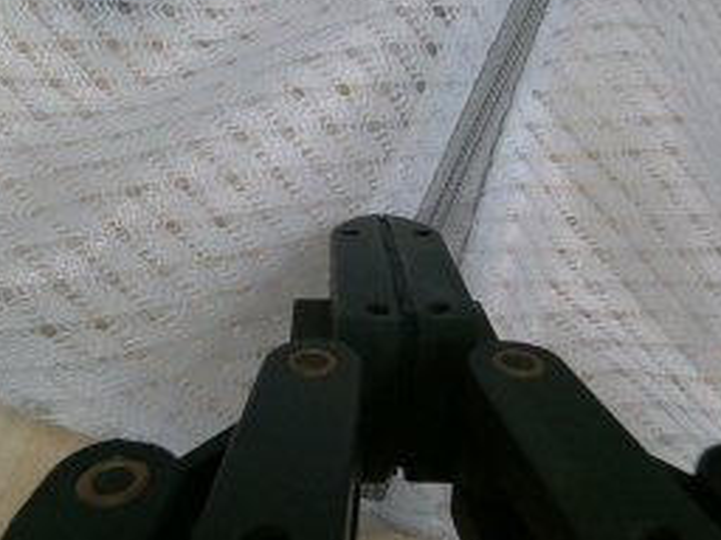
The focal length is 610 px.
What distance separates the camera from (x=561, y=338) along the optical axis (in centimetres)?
11.8

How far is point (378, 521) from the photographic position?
0.349ft

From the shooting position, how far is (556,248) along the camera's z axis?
119 millimetres

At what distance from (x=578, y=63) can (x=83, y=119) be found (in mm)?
95

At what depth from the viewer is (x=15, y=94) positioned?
9.6 cm

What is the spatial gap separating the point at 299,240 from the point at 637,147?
0.072m

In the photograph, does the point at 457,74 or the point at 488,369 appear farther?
the point at 457,74

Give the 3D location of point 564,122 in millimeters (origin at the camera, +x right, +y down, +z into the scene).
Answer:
(40, -29, 122)

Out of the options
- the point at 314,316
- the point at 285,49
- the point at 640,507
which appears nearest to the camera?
the point at 640,507

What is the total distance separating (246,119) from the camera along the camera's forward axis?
0.105 meters

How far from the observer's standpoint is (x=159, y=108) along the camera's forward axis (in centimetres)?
10.1

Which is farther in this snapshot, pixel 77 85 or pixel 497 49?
pixel 497 49

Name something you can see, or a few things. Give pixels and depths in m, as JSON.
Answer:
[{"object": "grey zipper", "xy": [502, 102], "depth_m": 0.120}]

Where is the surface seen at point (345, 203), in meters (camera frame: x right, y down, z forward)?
(-0.003, -0.012, 0.109)

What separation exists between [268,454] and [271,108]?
69 millimetres

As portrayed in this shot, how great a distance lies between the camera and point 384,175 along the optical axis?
111 millimetres

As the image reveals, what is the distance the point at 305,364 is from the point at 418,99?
0.066 metres

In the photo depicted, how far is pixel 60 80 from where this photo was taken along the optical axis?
0.098m
